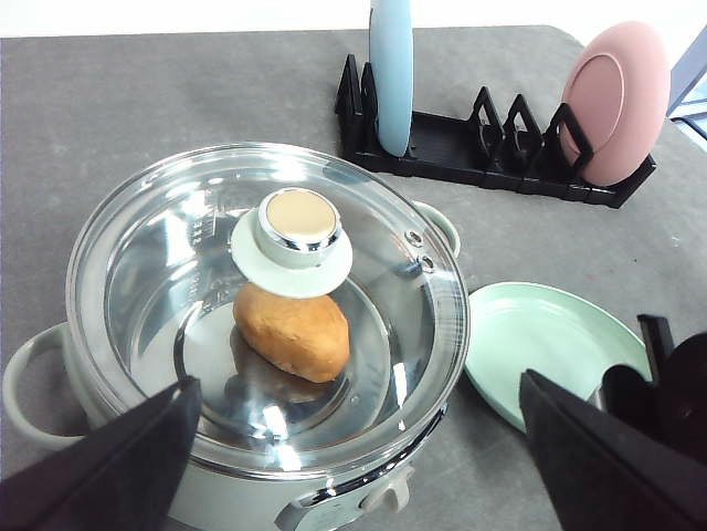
Operator: What depth would a depth sensor at the camera report for point <228, 206>? Report lengths in cm.
Robot: The camera is 38.6 centimeters from point <228, 206>.
Operator: What depth would a depth sensor at the camera report for the potato at pixel <291, 332>? Report lengths in cm.
Robot: The camera is 33.8 centimeters from the potato at pixel <291, 332>.
Operator: What depth would a depth sensor at the camera report for the steamer at pixel <264, 332>? Report lengths in cm.
Robot: The camera is 34.4 centimeters from the steamer at pixel <264, 332>.
Operator: What depth would a depth sensor at the camera report for point <592, 339>? Report lengths in cm.
Robot: The camera is 54.7 centimeters from point <592, 339>.
Operator: What depth would a depth sensor at the camera report for point <87, 38>? Report lengths in cm.
Robot: The camera is 63.7 centimeters from point <87, 38>.
Operator: What depth would a depth sensor at the camera report for point <126, 340>? Report lengths in cm.
Robot: The camera is 33.0 centimeters from point <126, 340>.
